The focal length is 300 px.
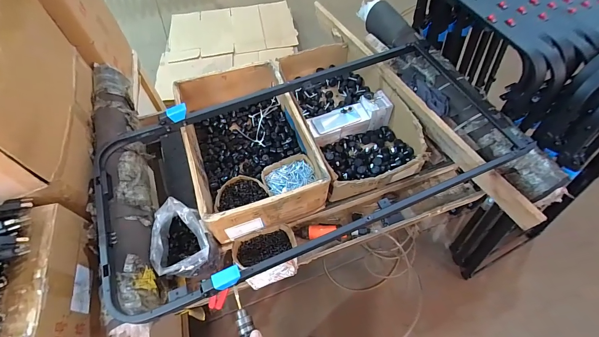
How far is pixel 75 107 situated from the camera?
810mm

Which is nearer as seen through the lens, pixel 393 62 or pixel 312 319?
pixel 393 62

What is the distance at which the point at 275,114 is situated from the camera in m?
1.062

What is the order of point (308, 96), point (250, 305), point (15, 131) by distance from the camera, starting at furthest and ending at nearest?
point (250, 305) > point (308, 96) > point (15, 131)

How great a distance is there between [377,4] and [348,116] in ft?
1.817

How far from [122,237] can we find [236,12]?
238.3 centimetres

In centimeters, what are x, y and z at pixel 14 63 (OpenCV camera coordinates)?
(-58.8, -21.6, 61.2)

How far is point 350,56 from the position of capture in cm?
117.5

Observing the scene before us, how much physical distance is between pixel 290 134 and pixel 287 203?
1.032 feet

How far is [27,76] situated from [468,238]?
1628mm

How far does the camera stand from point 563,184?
0.774m

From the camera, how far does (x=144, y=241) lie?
2.380 ft

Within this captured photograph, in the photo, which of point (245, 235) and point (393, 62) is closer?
point (245, 235)

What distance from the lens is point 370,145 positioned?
1.031 m

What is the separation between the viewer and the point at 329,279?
1.471 metres

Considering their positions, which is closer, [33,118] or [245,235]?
[33,118]

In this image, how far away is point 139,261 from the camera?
0.680 meters

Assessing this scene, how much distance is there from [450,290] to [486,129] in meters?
0.892

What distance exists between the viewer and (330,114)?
1037 millimetres

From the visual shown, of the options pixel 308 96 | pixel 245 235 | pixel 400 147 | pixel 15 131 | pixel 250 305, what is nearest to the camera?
pixel 15 131

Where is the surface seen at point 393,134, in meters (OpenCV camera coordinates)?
(0.336, -0.123, 1.063)

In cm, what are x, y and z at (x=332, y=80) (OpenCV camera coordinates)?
(13.5, -35.6, 120.3)

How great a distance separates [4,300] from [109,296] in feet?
0.615
